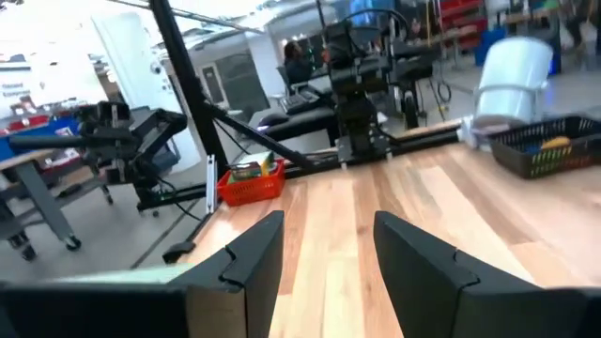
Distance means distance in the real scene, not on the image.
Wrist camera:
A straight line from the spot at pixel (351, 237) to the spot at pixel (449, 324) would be 16.2 inches long.
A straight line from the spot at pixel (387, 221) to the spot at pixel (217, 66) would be 208.5 inches long.
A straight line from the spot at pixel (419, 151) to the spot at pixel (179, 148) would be 143.3 inches long.
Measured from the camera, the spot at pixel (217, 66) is 193.7 inches away.
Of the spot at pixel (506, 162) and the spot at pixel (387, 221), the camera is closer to the spot at pixel (387, 221).
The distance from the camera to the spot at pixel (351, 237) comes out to 18.3 inches.
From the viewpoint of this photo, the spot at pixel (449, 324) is 2.4 inches away.
